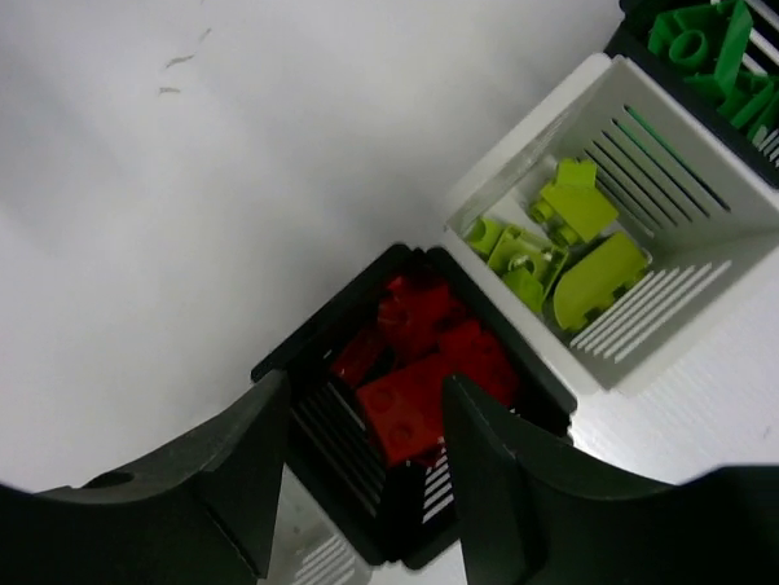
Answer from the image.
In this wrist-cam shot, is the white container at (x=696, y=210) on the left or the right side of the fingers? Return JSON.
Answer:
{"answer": "right"}
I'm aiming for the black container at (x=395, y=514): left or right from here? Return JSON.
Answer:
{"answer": "right"}
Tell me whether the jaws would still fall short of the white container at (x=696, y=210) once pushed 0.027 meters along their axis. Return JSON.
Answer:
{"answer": true}
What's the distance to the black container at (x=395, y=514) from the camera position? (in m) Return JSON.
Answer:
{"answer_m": 0.189}
